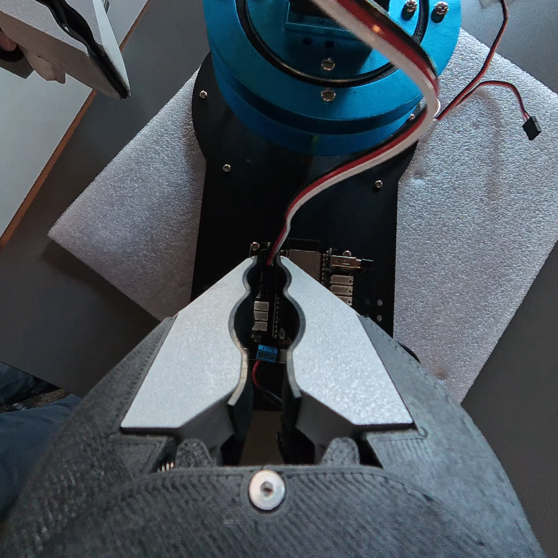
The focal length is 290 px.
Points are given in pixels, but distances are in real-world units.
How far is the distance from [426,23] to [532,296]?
18.4 centimetres

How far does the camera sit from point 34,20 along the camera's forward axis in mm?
161

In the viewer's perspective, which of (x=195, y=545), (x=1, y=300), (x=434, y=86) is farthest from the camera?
(x=1, y=300)

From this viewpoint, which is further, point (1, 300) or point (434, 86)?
point (1, 300)

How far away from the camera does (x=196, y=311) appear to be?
0.097 metres

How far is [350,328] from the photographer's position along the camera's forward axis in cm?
9.1

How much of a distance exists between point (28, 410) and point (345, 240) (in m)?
0.684

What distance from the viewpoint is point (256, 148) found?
7.94 inches

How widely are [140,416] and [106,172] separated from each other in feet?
0.618

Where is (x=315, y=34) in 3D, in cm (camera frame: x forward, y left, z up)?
(13.6, -1.6, 11.0)

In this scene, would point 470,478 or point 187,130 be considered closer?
point 470,478

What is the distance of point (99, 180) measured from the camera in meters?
0.196

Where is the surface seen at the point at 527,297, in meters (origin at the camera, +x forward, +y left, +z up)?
(0.210, -0.173, -0.014)

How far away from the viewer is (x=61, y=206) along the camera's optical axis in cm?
19.6

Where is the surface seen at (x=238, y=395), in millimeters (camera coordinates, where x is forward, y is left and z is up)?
(70, 10, -29)

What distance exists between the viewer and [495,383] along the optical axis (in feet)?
0.653

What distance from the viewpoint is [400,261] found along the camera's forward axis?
20.3 cm

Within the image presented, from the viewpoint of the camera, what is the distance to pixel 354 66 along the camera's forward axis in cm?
13.6

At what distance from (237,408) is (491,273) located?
211 mm

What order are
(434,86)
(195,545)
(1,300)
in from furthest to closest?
(1,300)
(434,86)
(195,545)

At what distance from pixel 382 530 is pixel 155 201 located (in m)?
0.203

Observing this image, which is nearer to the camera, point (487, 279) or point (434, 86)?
point (434, 86)

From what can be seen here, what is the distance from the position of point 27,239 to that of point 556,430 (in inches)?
14.69
